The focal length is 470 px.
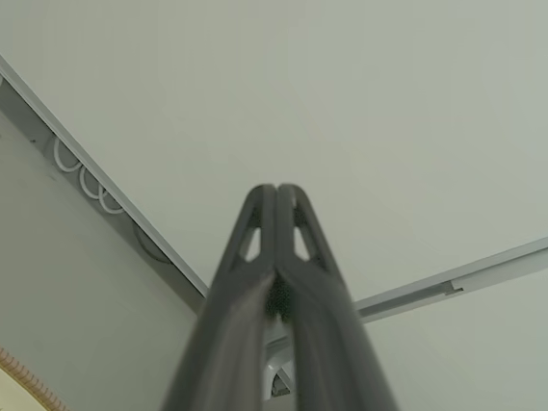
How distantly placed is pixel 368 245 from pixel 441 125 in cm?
25.5

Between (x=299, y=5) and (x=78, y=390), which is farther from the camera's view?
(x=78, y=390)

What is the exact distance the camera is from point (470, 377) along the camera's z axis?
3.491 ft

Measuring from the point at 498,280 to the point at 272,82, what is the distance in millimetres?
572

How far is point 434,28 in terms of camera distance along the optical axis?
1.958 ft

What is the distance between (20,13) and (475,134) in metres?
0.657

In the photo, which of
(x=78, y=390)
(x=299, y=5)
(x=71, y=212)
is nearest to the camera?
(x=299, y=5)

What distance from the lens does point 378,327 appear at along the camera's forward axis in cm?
97.6

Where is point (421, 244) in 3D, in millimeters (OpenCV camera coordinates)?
(256, 66, 827)

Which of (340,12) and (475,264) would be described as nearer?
(340,12)

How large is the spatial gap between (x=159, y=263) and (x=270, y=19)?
54.2cm

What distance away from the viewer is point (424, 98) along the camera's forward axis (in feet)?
2.161

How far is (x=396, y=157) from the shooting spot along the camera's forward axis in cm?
72.0

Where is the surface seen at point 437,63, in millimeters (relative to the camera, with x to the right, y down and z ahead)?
(223, -195, 625)

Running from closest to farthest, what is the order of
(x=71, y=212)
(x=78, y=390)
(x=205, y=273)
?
(x=78, y=390), (x=71, y=212), (x=205, y=273)

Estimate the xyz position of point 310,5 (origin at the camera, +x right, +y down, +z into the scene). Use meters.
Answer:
(0.046, -0.257, 0.586)

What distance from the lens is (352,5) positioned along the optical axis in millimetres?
583

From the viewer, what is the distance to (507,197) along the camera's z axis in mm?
758

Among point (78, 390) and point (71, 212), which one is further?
point (71, 212)

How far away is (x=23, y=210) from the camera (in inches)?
27.37

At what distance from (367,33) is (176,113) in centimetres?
29.4

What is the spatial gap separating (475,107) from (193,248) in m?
0.521

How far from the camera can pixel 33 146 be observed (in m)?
0.756
